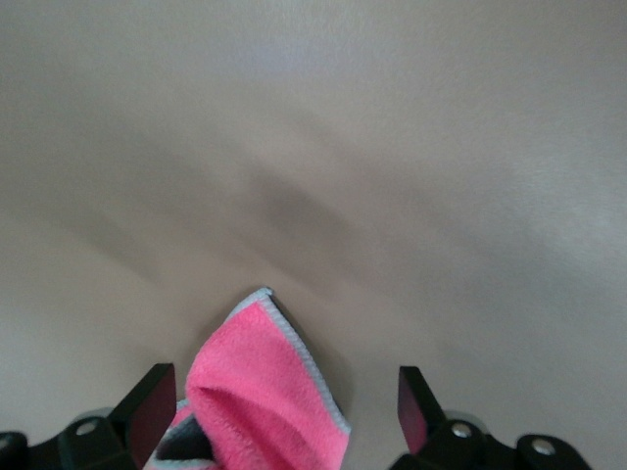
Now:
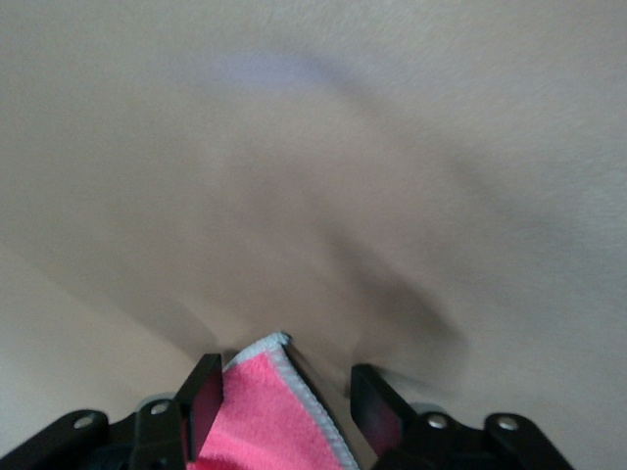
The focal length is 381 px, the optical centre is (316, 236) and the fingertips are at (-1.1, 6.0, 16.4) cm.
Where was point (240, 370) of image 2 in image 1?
[239, 316]
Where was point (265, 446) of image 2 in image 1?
[254, 376]
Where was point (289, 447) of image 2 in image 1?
[272, 374]
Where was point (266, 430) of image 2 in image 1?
[256, 361]
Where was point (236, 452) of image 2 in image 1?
[231, 384]
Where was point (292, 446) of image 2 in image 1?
[274, 371]
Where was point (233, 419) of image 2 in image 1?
[232, 354]
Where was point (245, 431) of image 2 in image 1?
[240, 363]
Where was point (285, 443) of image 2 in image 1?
[269, 370]
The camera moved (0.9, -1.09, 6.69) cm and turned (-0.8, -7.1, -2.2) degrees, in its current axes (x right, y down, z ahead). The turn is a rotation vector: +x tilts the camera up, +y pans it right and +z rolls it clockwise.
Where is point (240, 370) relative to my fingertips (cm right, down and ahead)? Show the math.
In image 1: (239, 316)
Lens distortion: small
With the camera's turn undone = (239, 316) rotated by (0.8, 7.1, 2.2) degrees = (284, 307)
Disparity in y = 307 - 370 = -63 px
Pixels from centre = 307 - 236 = 71 px
Depth = (focal length * move down - pixels from centre * move ahead) / disparity = (381 * (-1.09) - 71 * 6.69) / (-63) = (-415.29 - 474.99) / (-63) = -890.28 / (-63) = 14.1 cm
Right of the camera = (x - centre x) * depth / focal length = (240 - 316) * 14.1 / 381 = -2.8 cm
Down from the camera = (y - centre y) * depth / focal length = (370 - 236) * 14.1 / 381 = 5.0 cm
From the fingertips = (right, down, depth) - fingertips = (-2.8, 5.0, 14.1) - (-1.1, 6.0, 16.4) = (-1.7, -1.0, -2.3) cm
Between the fingers? maybe
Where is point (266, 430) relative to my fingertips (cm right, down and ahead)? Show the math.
In image 1: (256, 361)
Lens distortion: small
With the camera's turn undone = (256, 361) rotated by (0.8, 7.1, 2.2) degrees = (299, 352)
Disparity in y = 352 - 430 = -78 px
Pixels from centre = 352 - 236 = 116 px
Depth = (focal length * move down - pixels from centre * move ahead) / disparity = (381 * (-1.09) - 116 * 6.69) / (-78) = (-415.29 - 776.04) / (-78) = -1191.33 / (-78) = 15.3 cm
Right of the camera = (x - centre x) * depth / focal length = (266 - 316) * 15.3 / 381 = -2.0 cm
Down from the camera = (y - centre y) * depth / focal length = (430 - 236) * 15.3 / 381 = 7.8 cm
From the fingertips = (right, down, depth) - fingertips = (-2.0, 7.8, 15.3) - (-1.1, 6.0, 16.4) = (-0.9, 1.8, -1.1) cm
Between the fingers? maybe
